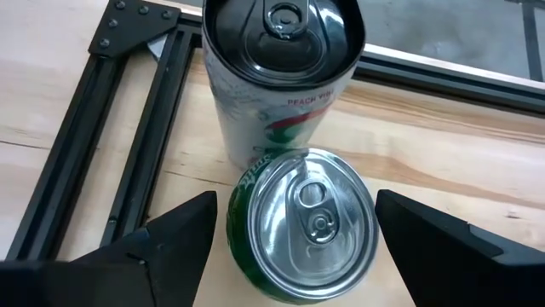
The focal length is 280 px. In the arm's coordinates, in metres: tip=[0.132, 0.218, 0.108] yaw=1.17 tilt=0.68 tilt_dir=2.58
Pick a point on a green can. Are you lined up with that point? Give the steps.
Green can: pixel (311, 223)
Spot straight below the gripper: (293, 208)
Offset right in the image ≈ 0.007 m
Offset up in the image ≈ -0.007 m
Image right, in the arm's axes = (cos(yaw), sin(yaw)) = (cos(1.17), sin(1.17)) = (0.390, 0.921)
Image up, in the arm's axes = (-sin(yaw), cos(yaw)) = (-0.921, 0.390)
Move = offset right × image right + offset up × image up = 0.007 × (0.390, 0.921) + (-0.007) × (-0.921, 0.390) = (0.009, 0.004) m
Goal = tip + move = (0.132, 0.218) + (0.009, 0.004) = (0.141, 0.222) m
Distance to move = √(0.009² + 0.004²) = 0.010 m
Lined up (within 0.02 m)? 0.010 < 0.02, so yes
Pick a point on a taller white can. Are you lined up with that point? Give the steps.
Taller white can: pixel (281, 59)
Spot straight below the gripper: (293, 208)
Offset right in the image ≈ -0.012 m
Offset up in the image ≈ 0.044 m
Image right, in the arm's axes = (cos(yaw), sin(yaw)) = (cos(1.17), sin(1.17)) = (0.390, 0.921)
Image up, in the arm's axes = (-sin(yaw), cos(yaw)) = (-0.921, 0.390)
Move = offset right × image right + offset up × image up = -0.012 × (0.390, 0.921) + 0.044 × (-0.921, 0.390) = (-0.045, 0.006) m
Goal = tip + move = (0.132, 0.218) + (-0.045, 0.006) = (0.087, 0.224) m
Distance to move = √((-0.045)² + 0.006²) = 0.045 m
Lined up (within 0.02 m)? 0.045 ≥ 0.02, so no
